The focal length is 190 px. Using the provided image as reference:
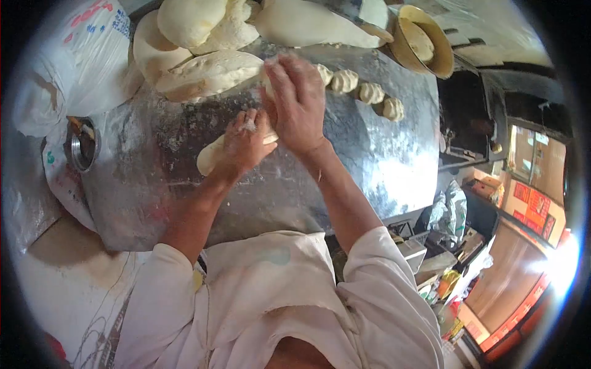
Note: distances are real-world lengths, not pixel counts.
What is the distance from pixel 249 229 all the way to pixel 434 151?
0.72m

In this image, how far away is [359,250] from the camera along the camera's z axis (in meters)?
0.28

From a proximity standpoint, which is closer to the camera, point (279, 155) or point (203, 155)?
point (203, 155)

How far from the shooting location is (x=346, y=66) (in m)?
0.43

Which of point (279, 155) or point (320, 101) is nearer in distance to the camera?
point (320, 101)

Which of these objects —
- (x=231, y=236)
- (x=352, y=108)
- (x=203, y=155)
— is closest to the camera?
(x=203, y=155)

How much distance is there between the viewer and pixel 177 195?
45.7 centimetres

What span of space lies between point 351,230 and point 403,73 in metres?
0.54

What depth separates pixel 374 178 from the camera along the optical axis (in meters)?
0.55

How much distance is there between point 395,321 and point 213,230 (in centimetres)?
49.2

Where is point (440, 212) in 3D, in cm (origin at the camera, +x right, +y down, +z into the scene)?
(155.2, 25.8, 150.0)

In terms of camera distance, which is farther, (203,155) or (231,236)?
(231,236)

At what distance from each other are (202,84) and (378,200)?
59.0cm

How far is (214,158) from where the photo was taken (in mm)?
398

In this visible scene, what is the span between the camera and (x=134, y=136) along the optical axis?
379mm

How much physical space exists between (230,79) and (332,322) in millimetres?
474

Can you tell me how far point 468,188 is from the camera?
147.6 cm

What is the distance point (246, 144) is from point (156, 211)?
1.202 feet

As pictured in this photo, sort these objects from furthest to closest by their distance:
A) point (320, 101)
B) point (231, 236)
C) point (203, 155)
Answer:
point (231, 236), point (203, 155), point (320, 101)

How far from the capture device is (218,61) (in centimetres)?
32.5

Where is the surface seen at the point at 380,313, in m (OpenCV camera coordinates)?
(0.118, 0.166, 0.186)

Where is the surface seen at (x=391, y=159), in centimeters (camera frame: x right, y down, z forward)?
(32.1, -8.9, 53.6)

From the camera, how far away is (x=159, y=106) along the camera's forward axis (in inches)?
14.90
